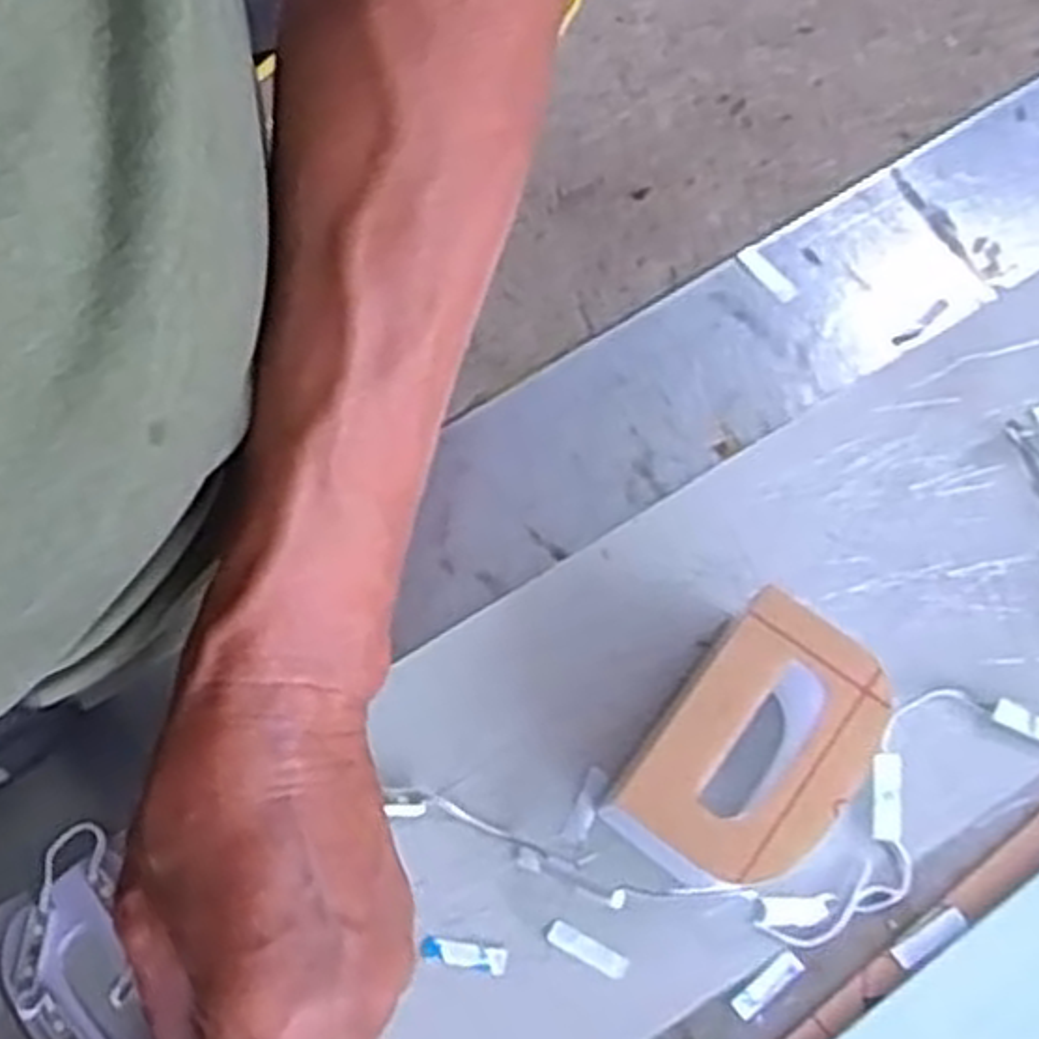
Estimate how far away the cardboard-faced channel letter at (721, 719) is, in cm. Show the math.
Edge pixels: (843, 632), (683, 862)
Actual span ≈ 8.5 cm
Span in the image = √((843 − 683)² + (862 − 632)²) = 280 px
Focal length ≈ 1320 px
Distance from the camera = focal length × actual span / span in the image = 1320 × 8.5 / 280 = 40.1 cm
